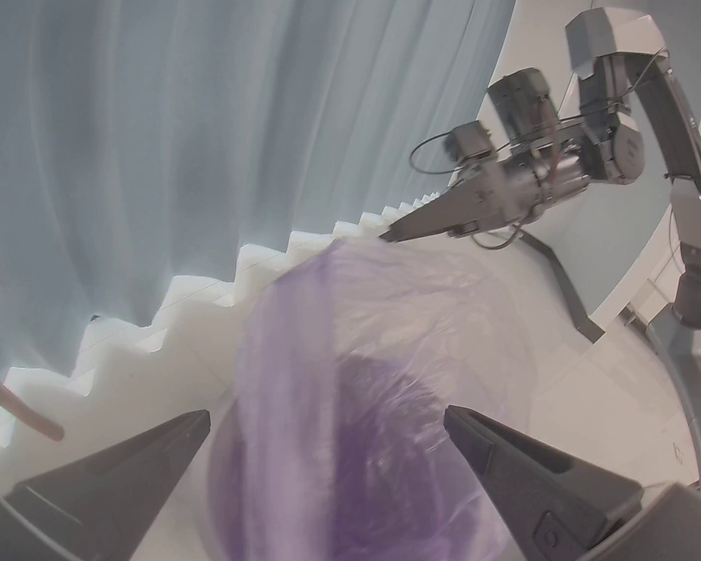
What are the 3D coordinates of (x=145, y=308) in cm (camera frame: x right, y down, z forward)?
(-35.5, 4.7, 35.4)

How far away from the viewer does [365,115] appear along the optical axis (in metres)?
0.652

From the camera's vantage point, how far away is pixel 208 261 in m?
0.492

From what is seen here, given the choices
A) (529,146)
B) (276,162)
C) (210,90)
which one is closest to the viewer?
(529,146)

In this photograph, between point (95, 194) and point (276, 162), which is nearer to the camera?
point (95, 194)

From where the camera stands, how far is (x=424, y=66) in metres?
0.728

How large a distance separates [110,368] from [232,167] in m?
0.424

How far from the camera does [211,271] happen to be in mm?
509

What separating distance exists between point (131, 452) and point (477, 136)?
0.894 feet

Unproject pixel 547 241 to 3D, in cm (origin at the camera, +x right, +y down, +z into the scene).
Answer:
(152.6, -30.4, 169.5)

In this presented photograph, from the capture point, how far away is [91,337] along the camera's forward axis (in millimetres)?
333

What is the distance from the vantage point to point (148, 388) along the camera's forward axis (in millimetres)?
322

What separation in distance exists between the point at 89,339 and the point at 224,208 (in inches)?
15.04

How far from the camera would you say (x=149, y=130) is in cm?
26.2

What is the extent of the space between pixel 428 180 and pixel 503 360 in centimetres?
122.0

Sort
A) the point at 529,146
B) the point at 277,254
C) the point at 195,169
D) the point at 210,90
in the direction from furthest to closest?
the point at 277,254 → the point at 195,169 → the point at 210,90 → the point at 529,146

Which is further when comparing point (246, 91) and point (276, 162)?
point (276, 162)

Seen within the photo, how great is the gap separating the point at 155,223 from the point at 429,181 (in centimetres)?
153.5

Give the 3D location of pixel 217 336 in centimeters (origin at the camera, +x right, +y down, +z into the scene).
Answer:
(-26.3, 11.2, 45.4)

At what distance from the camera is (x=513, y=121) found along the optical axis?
19.0 cm

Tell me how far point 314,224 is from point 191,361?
547 mm

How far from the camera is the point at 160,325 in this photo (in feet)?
1.382
